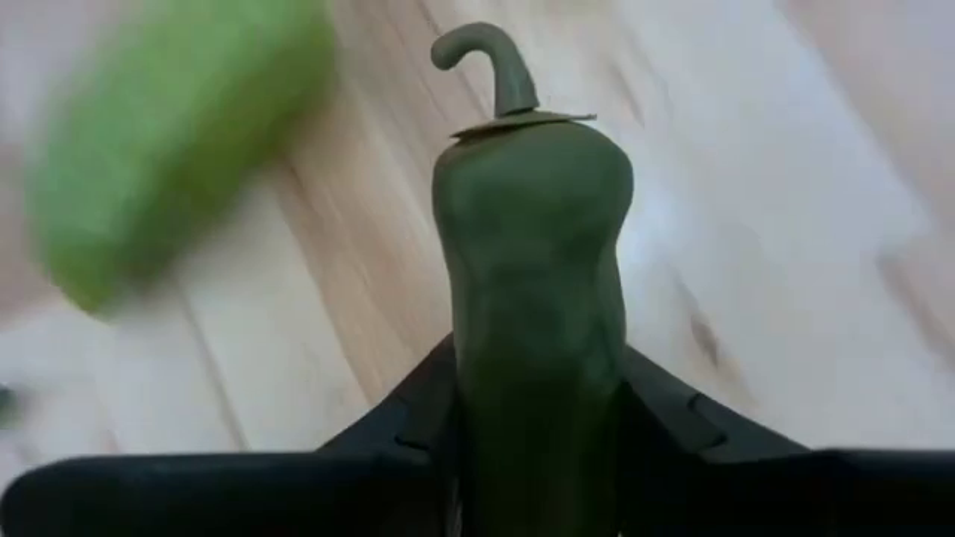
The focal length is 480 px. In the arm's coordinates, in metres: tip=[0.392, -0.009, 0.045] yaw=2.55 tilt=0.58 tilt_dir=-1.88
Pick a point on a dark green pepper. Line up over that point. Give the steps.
Dark green pepper: pixel (531, 173)
Where the gripper would land: (531, 353)
Gap right in the picture ≈ 0.004 m
Gap up in the picture ≈ 0.026 m
Picture right, in the arm's axes = (cos(yaw), sin(yaw)) = (cos(2.55), sin(2.55)) = (-0.830, 0.558)
Picture up, in the arm's axes = (-sin(yaw), cos(yaw)) = (-0.558, -0.830)
Move = gap right × picture right + gap up × picture up = 0.004 × (-0.830, 0.558) + 0.026 × (-0.558, -0.830) = (-0.018, -0.019) m
New position = tip + move = (0.392, -0.009) + (-0.018, -0.019) = (0.374, -0.028) m
Distance to move = √((-0.018)² + (-0.019)²) = 0.026 m
Already lined up (within 0.02 m)? 0.026 ≥ 0.02, so no
